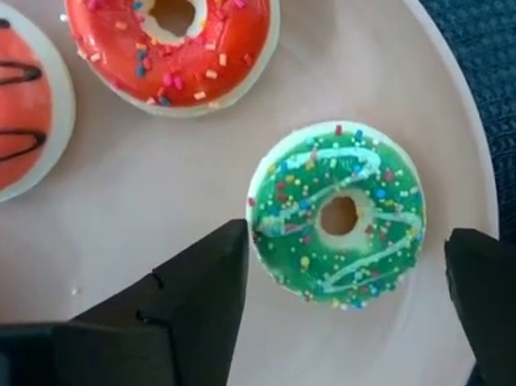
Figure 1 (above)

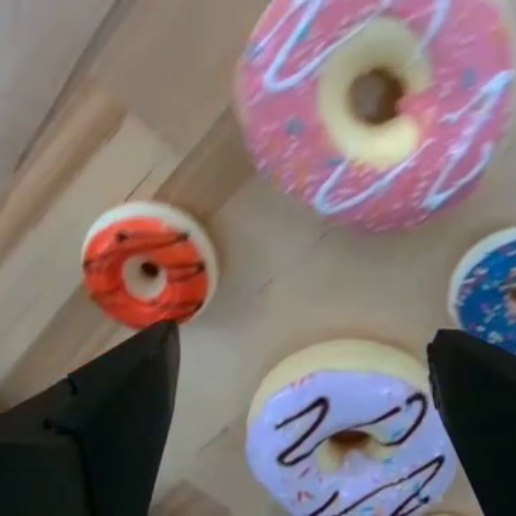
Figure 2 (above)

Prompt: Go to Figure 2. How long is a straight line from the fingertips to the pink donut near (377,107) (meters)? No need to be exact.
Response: 0.09 m in a straight line.

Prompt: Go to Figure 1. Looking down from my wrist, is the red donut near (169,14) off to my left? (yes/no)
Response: Yes.

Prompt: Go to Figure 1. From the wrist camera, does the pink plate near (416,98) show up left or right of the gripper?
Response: Should be right.

